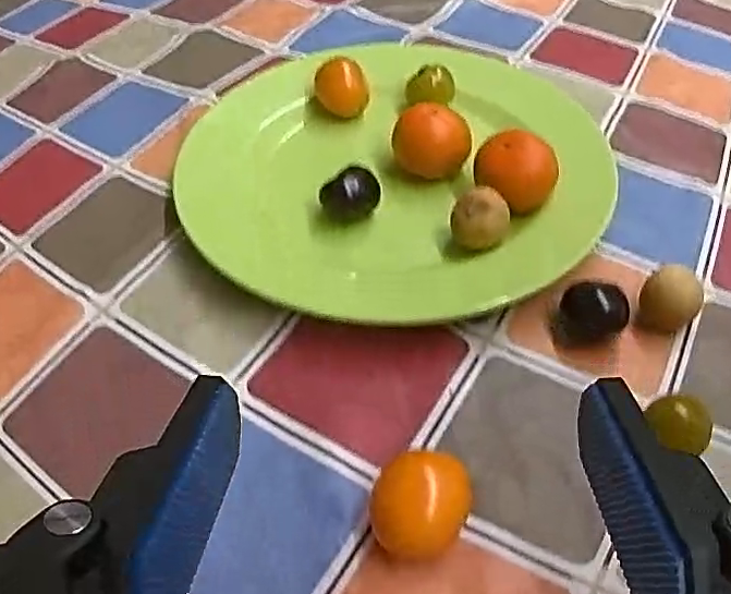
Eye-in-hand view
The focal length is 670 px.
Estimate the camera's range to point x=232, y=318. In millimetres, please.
About 284 millimetres.
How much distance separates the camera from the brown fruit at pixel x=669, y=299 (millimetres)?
About 255 millimetres.
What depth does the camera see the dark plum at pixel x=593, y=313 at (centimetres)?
Roughly 25.5 centimetres.
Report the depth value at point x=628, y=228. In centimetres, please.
The depth is 31.2 centimetres.
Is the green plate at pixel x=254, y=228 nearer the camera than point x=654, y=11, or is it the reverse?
Should be the green plate at pixel x=254, y=228.
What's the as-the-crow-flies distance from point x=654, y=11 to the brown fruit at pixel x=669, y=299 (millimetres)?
Around 352 millimetres, point to point.
